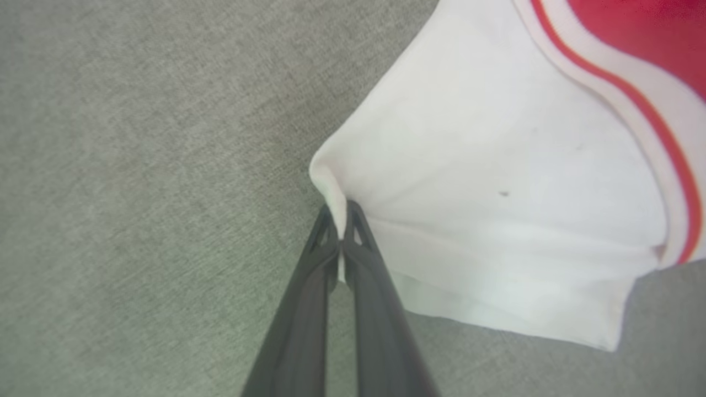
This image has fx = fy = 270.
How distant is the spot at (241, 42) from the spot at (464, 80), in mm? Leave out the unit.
84

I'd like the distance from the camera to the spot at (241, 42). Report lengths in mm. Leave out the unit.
97

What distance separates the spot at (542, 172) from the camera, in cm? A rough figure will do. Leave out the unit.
10

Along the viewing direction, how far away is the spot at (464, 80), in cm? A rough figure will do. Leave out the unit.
10

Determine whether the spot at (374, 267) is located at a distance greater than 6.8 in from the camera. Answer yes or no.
No

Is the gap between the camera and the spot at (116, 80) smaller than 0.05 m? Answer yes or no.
No

